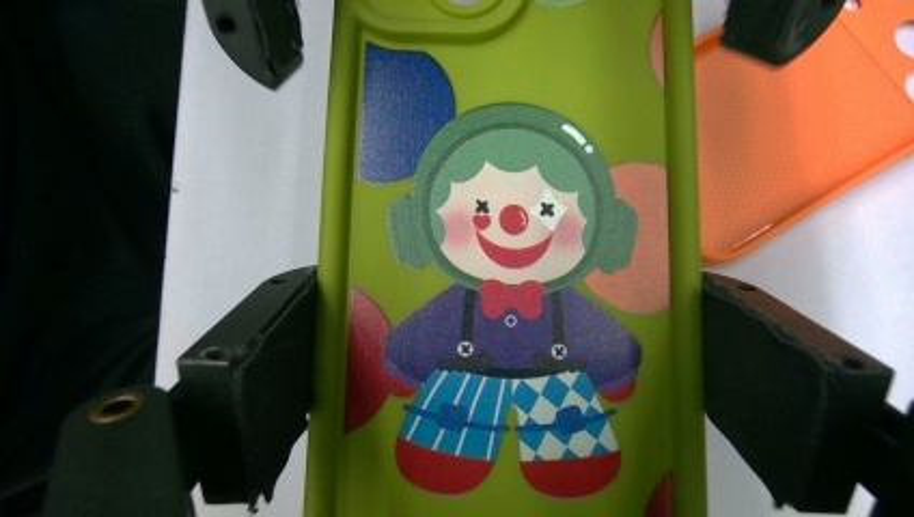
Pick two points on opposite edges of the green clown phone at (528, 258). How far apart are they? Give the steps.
Real size ≈ 6.2 cm
Endpoints: (322, 258), (699, 258)
Apparent size = 699 − 322 = 377 px
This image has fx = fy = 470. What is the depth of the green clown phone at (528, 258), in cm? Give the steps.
Depth = focal length × real size / apparent size = 470 × 6.2 / 377 = 7.7 cm
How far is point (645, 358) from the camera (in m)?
0.07
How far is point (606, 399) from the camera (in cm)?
7.4
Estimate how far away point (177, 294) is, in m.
0.17
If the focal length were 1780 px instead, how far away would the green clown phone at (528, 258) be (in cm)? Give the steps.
Depth = focal length × real size / apparent size = 1780 × 6.2 / 377 = 29.3 cm
